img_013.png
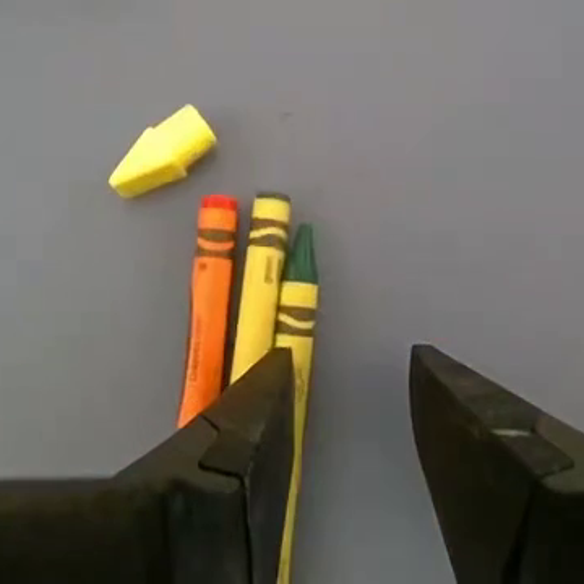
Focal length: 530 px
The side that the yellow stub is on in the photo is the left.
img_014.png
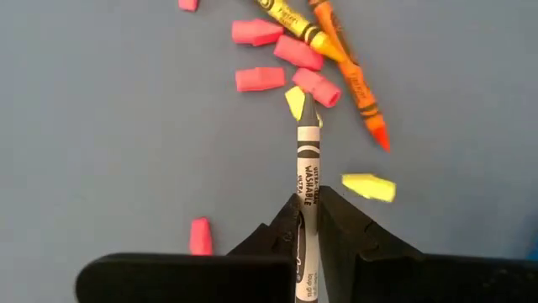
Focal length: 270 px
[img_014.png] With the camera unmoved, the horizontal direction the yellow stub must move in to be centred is left.
